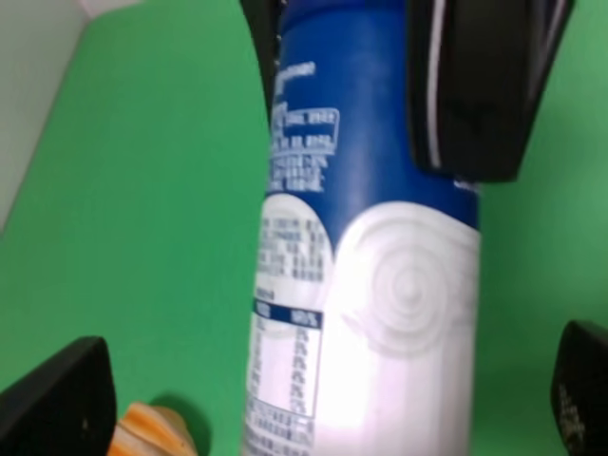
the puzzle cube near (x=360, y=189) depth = Can't see any puzzle cube.
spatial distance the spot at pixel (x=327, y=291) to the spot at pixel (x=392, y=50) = 4.0 centimeters.
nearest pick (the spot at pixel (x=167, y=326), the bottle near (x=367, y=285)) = The bottle near (x=367, y=285).
